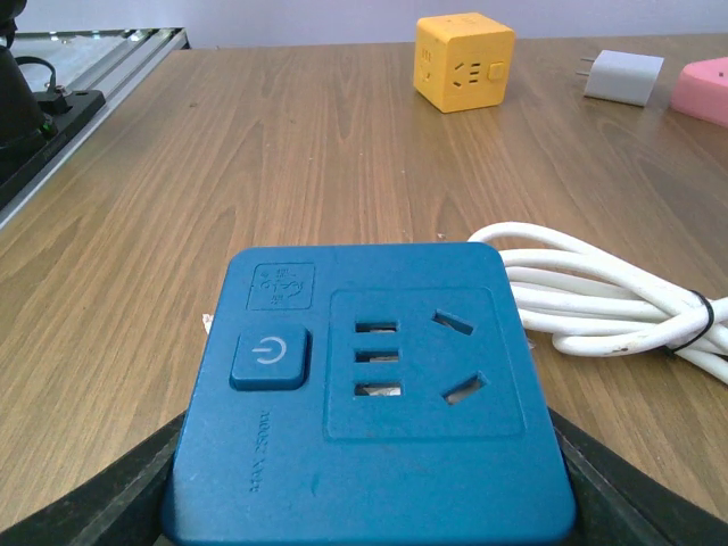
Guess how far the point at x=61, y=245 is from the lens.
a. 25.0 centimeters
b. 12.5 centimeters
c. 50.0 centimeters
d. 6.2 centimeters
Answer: a
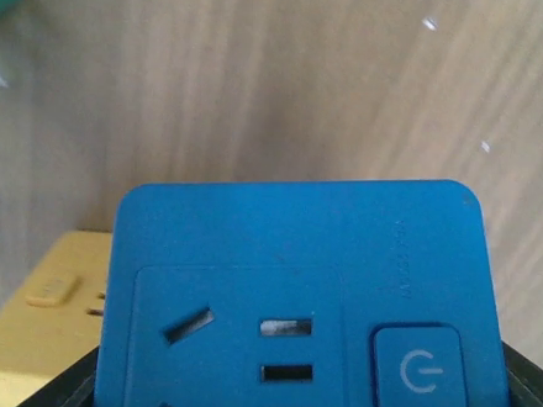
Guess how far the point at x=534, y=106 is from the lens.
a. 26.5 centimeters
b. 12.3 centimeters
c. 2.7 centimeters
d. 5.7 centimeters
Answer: b
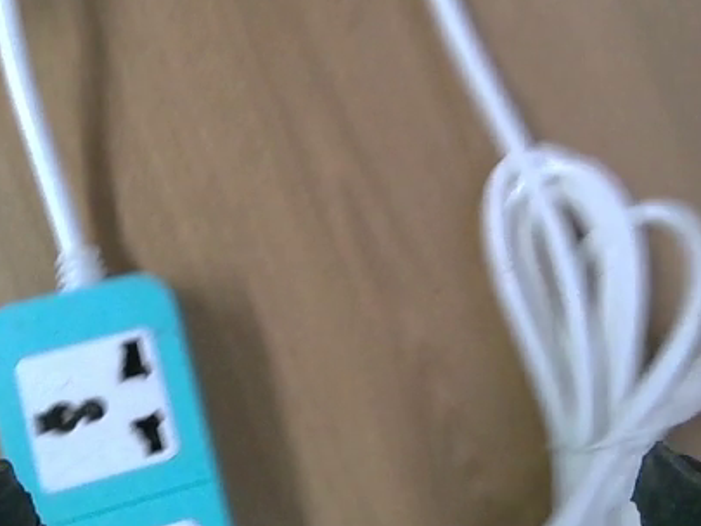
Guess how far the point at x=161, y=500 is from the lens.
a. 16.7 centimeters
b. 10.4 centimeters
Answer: a
